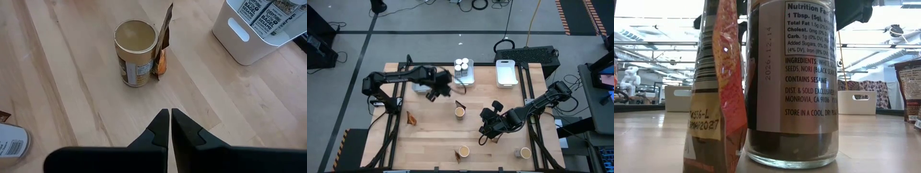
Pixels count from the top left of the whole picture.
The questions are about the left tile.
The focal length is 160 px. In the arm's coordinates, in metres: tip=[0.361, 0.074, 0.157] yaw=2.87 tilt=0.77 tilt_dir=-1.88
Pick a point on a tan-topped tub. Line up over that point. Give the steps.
Tan-topped tub: at (136, 53)
Spot straight below the gripper: (157, 138)
Offset right in the image ~ -0.032 m
Offset up in the image ~ 0.091 m
Image right, in the arm's axes = (cos(yaw), sin(yaw)) = (cos(2.87), sin(2.87)) = (-0.963, 0.268)
Image up, in the arm's axes = (-sin(yaw), cos(yaw)) = (-0.268, -0.963)
Move = offset right * image right + offset up * image up = -0.032 * (-0.963, 0.268) + 0.091 * (-0.268, -0.963) = (0.006, -0.096) m
New position = tip + move = (0.361, 0.074) + (0.006, -0.096) = (0.367, -0.022) m
Length of the move = sqrt(0.006**2 + (-0.096)**2) = 0.096 m
Already lined up (within 0.02 m)? 0.096 >= 0.02, so no
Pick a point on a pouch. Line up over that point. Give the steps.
Pouch: at (163, 43)
Spot straight below the gripper: (157, 138)
Offset right in the image ~ 0.003 m
Offset up in the image ~ 0.108 m
Image right, in the arm's axes = (cos(yaw), sin(yaw)) = (cos(2.87), sin(2.87)) = (-0.963, 0.268)
Image up, in the arm's axes = (-sin(yaw), cos(yaw)) = (-0.268, -0.963)
Move = offset right * image right + offset up * image up = 0.003 * (-0.963, 0.268) + 0.108 * (-0.268, -0.963) = (-0.032, -0.103) m
New position = tip + move = (0.361, 0.074) + (-0.032, -0.103) = (0.329, -0.029) m
Length of the move = sqrt((-0.032)**2 + (-0.103)**2) = 0.108 m
Already lined up (within 0.02 m)? 0.108 >= 0.02, so no
